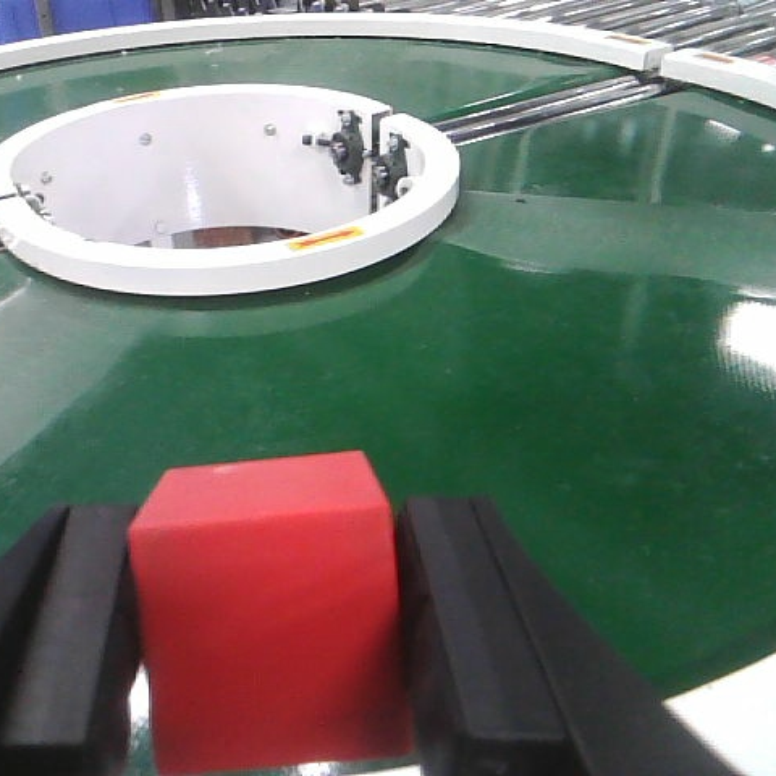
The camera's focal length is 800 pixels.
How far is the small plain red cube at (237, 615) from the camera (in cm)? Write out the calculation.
True size ≈ 3.5 cm
Edge pixels: (141, 624), (397, 602)
Size in the image = √((397 − 141)² + (624 − 602)²) = 257 px
Depth = focal length × true size ÷ size in the image = 800 × 3.5 ÷ 257 = 10.9 cm
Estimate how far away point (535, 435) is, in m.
0.583
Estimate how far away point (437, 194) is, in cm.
86.5
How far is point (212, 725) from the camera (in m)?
0.112
